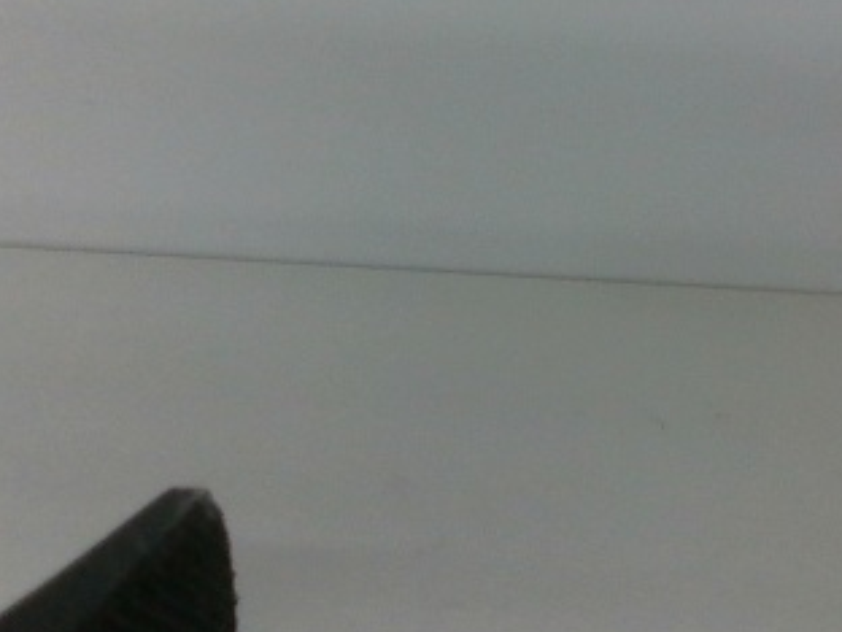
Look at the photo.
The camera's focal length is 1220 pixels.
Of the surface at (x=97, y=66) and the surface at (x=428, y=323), the surface at (x=97, y=66) is higher.
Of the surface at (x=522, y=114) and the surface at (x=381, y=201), the surface at (x=522, y=114) is higher.
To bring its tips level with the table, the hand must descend 0.394m.
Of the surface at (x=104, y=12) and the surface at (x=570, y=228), the surface at (x=104, y=12) is higher.
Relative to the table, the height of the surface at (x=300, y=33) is 0.149m.
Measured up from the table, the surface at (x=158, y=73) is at 0.123m.
